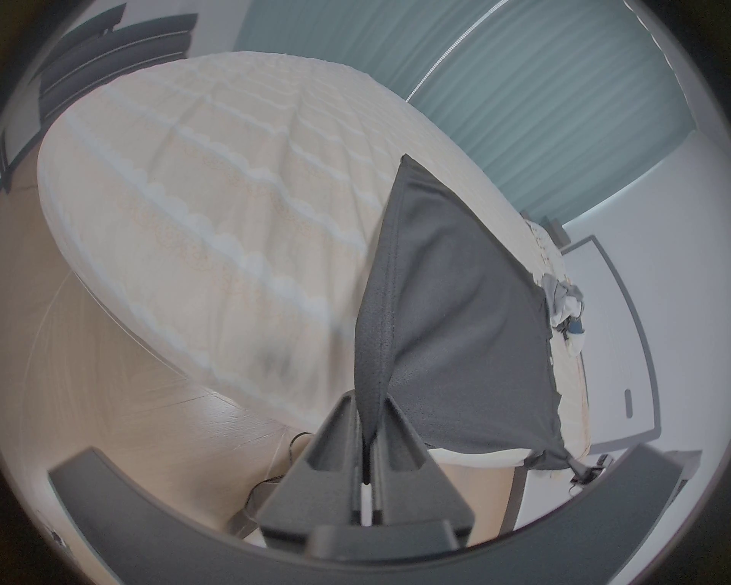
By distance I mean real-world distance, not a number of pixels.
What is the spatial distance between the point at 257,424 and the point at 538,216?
235.1 cm

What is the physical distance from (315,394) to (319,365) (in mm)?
21

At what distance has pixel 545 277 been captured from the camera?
1.939ft

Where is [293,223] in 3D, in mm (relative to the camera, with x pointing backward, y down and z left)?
(-154, -57, 59)

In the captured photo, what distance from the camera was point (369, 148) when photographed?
0.278 m

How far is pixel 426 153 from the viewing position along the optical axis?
437mm

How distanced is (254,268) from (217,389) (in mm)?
90

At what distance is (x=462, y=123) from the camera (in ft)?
3.426

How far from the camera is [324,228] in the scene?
0.170m

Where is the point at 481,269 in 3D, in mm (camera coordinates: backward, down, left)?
(-277, -36, -180)

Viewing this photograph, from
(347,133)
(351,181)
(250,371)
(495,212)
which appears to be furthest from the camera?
(495,212)

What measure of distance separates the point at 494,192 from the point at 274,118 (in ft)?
3.441

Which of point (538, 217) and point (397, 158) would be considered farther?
point (538, 217)

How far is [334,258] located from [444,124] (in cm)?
162.2

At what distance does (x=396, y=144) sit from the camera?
350 mm

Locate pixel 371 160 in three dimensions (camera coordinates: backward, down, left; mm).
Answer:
(-260, -196, -10)

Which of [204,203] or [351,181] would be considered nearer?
[204,203]

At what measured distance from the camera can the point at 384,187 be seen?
245 mm

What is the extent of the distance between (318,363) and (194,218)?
13.7cm

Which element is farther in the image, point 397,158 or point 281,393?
point 397,158

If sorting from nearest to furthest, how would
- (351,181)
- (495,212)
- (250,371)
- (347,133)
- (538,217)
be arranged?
(250,371) < (351,181) < (347,133) < (495,212) < (538,217)

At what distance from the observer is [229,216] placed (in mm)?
124

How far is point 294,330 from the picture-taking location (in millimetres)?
124
